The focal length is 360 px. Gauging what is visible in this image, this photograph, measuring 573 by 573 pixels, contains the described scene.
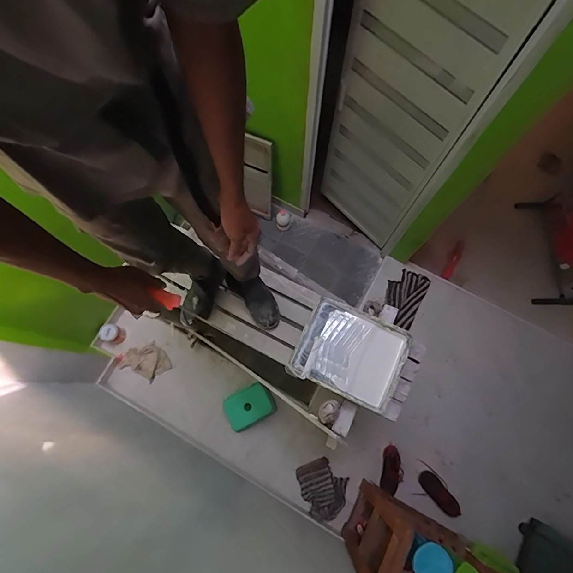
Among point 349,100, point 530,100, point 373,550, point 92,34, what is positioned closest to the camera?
point 92,34

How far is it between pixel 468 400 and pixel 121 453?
6.115 ft

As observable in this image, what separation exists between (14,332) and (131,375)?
67.8cm

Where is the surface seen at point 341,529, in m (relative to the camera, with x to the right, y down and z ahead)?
(0.300, 1.325, 1.934)

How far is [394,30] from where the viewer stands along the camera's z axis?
4.265 ft

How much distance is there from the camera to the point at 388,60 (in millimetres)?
1419

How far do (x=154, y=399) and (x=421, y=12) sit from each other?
7.342ft

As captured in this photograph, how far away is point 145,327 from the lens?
2.321 meters

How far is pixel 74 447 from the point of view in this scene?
4.012 ft

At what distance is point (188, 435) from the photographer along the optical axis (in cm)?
206.7

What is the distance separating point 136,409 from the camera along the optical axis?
2061 millimetres

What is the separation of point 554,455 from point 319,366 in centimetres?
165.5

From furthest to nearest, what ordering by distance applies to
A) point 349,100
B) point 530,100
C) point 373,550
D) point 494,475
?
point 494,475 > point 349,100 > point 373,550 > point 530,100

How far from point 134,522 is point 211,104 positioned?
115.3 centimetres

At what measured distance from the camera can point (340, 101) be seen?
1.753 m

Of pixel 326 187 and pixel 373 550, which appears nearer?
pixel 373 550

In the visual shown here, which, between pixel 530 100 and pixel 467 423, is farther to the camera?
pixel 467 423

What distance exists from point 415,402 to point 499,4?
1.888 metres

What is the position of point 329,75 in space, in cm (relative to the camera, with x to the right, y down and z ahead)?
(18.0, -88.9, 150.0)

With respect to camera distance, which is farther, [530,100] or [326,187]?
[326,187]

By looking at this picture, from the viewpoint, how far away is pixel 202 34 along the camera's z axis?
1.290 ft

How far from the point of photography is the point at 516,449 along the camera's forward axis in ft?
6.535

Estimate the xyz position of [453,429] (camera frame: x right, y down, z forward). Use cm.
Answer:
(97.5, 83.5, 207.1)
